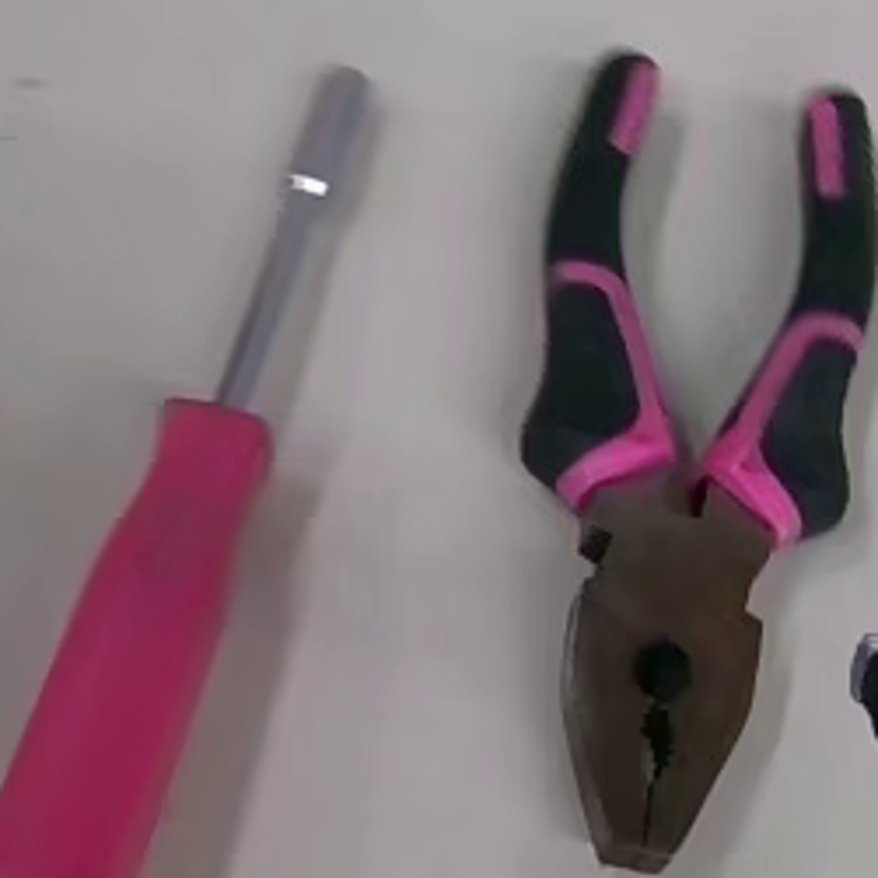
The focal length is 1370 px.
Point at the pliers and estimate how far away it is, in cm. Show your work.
Location: (676, 536)
Edge pixels: (524, 448), (847, 487)
Size in the image = sqrt((847 - 524)^2 + (487 - 448)^2) = 325 px
Actual size ≈ 4.8 cm
Depth = focal length * actual size / size in the image = 1370 * 4.8 / 325 = 20.2 cm
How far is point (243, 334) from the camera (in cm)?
22.7
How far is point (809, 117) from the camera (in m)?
0.242
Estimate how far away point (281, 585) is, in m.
0.207
